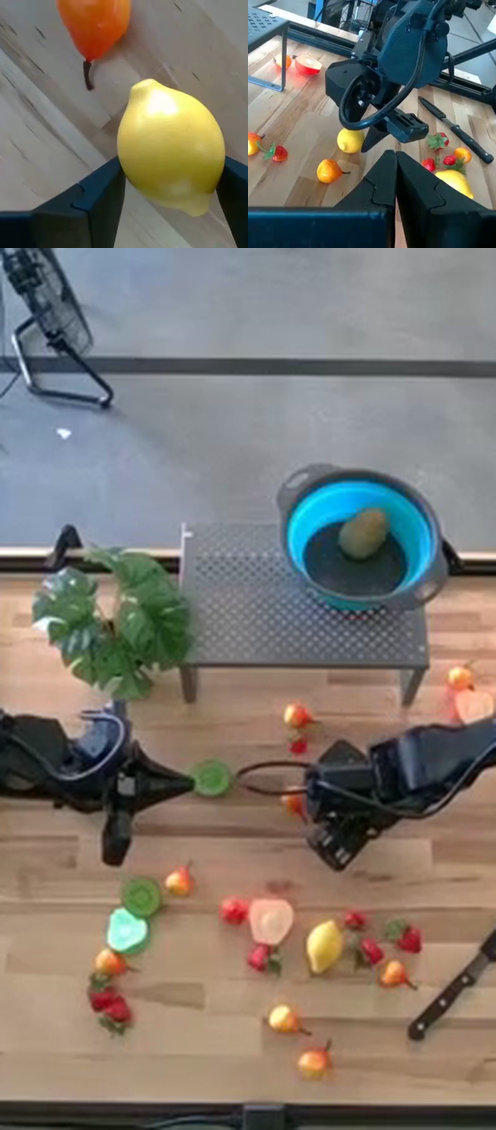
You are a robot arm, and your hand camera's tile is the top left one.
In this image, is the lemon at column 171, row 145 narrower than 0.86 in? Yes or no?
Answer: No.
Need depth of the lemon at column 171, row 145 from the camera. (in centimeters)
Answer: That's 8 cm.
